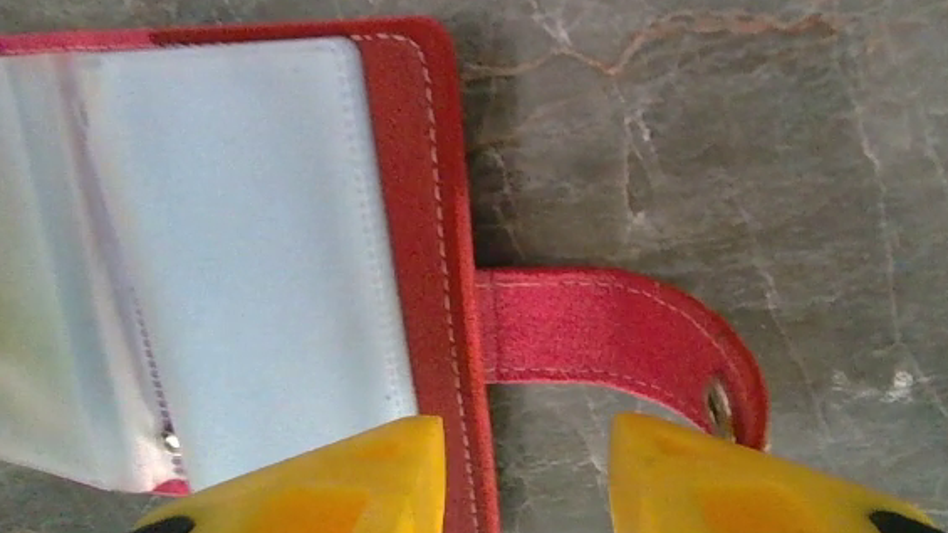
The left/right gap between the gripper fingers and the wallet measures 0.049 m left.
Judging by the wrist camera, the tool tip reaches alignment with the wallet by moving up.
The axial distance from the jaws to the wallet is 0.025 m.
